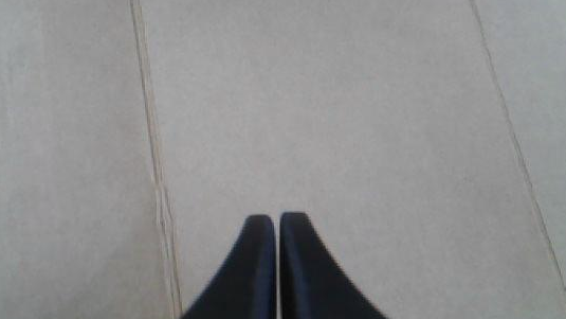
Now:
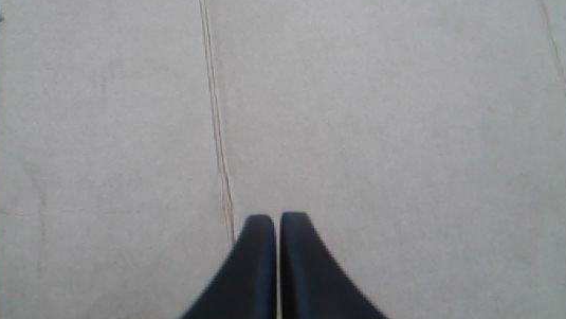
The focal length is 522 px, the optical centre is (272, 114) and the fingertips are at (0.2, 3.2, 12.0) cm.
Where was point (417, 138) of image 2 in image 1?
[368, 142]
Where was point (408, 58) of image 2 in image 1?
[357, 60]
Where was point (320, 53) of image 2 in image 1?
[266, 49]
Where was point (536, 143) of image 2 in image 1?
[477, 148]
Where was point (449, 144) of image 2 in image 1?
[398, 149]
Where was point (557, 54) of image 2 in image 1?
[491, 62]
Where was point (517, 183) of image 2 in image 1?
[462, 188]
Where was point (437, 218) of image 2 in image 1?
[390, 226]
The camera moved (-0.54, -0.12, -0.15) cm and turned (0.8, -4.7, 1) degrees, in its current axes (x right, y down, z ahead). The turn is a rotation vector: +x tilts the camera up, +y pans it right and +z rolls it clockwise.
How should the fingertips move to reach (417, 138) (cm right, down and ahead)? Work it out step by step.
Same point in image 1: (368, 142)
Lens distortion: too large to triangulate
Depth ≈ 26.4 cm
Right of the camera = (x - centre x) · depth / focal length = (417 - 272) · 26.4 / 522 = 7.3 cm
Down from the camera = (y - centre y) · depth / focal length = (138 - 114) · 26.4 / 522 = 1.2 cm
Offset = (right, down, depth) - fingertips = (7.3, 1.2, 26.4) - (0.2, 3.2, 12.0) = (7.1, -2.0, 14.4) cm
Between the fingers? no
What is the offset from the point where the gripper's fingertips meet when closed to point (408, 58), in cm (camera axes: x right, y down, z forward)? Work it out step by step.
Same point in image 1: (357, 60)
Lens distortion: small
With the camera's turn undone = (357, 60) rotated by (-0.8, 4.7, -1) degrees = (401, 65)
Disparity in x = 401 - 408 = -7 px, too small to triangulate
Depth ≈ 27.7 cm
Right of the camera = (x - centre x) · depth / focal length = (408 - 272) · 27.7 / 522 = 7.2 cm
Down from the camera = (y - centre y) · depth / focal length = (58 - 114) · 27.7 / 522 = -3.0 cm
Offset = (right, down, depth) - fingertips = (7.2, -3.0, 27.7) - (0.2, 3.2, 12.0) = (7.0, -6.2, 15.7) cm
Between the fingers? no
